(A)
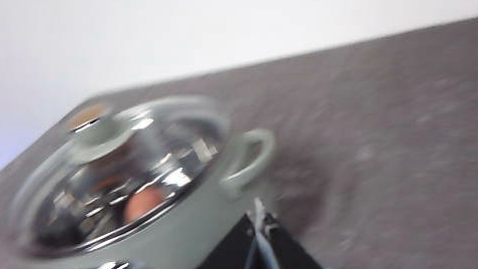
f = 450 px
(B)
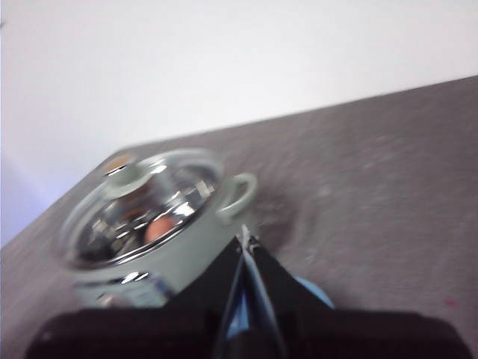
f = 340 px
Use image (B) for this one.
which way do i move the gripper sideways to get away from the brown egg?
Right
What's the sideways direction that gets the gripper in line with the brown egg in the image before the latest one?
Left
